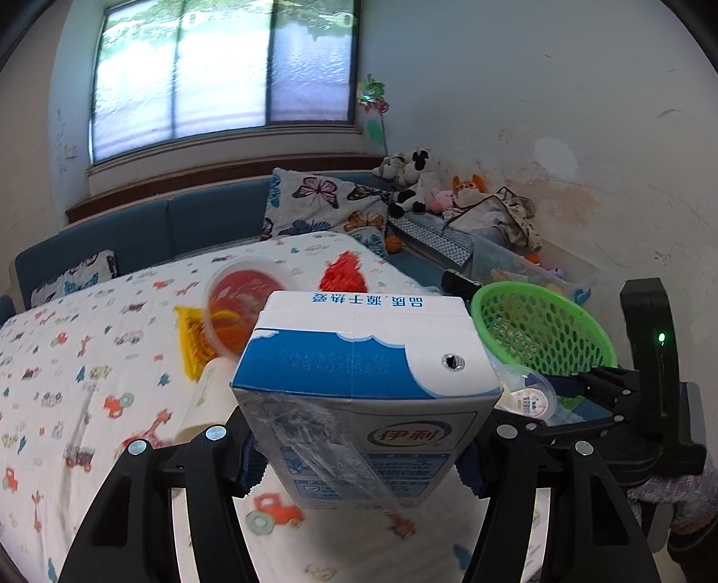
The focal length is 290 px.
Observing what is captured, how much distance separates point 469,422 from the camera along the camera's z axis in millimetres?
60

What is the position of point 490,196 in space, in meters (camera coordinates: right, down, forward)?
(0.530, -0.391, 1.027)

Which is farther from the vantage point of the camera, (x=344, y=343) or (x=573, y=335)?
(x=573, y=335)

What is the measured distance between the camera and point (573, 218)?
0.81 metres

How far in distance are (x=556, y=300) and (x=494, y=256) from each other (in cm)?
43.9

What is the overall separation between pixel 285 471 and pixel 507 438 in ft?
0.23

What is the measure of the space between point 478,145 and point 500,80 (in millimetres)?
356

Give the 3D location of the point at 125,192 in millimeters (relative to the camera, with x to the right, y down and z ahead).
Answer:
(-1271, -565, 1101)

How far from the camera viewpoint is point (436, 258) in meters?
1.23

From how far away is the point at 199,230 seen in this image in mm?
1134

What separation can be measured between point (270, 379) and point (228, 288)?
187 mm

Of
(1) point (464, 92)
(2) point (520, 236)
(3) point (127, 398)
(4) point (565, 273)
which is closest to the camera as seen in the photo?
(3) point (127, 398)

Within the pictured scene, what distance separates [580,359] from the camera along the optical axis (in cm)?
39.5

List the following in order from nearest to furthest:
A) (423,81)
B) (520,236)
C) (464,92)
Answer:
(520,236) < (464,92) < (423,81)

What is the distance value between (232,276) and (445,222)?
1.13 meters

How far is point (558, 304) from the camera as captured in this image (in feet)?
1.47

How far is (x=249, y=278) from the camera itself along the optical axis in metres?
0.23

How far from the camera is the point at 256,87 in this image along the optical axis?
61.27 inches

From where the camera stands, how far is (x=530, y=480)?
0.05 metres

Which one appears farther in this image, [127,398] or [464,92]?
[464,92]

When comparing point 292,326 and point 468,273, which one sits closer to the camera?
point 292,326

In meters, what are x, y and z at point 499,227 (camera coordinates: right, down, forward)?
(0.555, -0.260, 1.019)

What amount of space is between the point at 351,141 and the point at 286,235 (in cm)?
124.2
